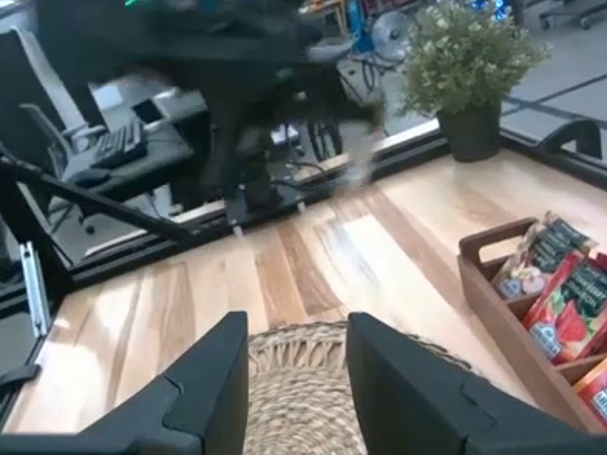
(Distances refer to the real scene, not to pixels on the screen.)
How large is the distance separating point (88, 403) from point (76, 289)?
0.323 m

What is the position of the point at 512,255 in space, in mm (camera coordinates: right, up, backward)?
(172, -24, -438)

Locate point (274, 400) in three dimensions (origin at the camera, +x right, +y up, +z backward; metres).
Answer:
(-0.026, -0.152, -0.436)

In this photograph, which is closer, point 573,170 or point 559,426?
point 559,426

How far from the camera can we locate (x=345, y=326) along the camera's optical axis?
1.644 ft

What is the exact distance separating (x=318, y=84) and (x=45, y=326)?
0.570 metres

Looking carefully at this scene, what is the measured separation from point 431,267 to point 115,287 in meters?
0.476

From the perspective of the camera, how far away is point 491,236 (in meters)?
0.462

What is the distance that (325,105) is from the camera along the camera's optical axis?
1.168ft

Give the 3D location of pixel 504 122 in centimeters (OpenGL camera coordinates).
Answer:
(29.0, 15.2, -77.1)

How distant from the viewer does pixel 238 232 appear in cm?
78.0

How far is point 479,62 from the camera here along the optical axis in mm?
651

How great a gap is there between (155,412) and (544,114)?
336.0cm

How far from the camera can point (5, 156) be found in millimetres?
694

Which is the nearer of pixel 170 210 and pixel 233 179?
pixel 233 179

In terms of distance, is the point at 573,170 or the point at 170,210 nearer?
the point at 573,170

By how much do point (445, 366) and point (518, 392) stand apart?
1.119 feet

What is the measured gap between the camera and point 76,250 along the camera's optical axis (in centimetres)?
83.7

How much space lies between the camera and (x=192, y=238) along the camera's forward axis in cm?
79.2

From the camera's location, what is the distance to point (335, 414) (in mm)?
404

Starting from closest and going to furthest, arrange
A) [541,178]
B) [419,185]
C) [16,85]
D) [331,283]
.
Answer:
[331,283] → [541,178] → [419,185] → [16,85]

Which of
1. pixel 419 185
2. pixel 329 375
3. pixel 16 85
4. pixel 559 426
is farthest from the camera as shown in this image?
pixel 16 85

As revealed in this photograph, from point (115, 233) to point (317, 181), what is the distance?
0.345 m
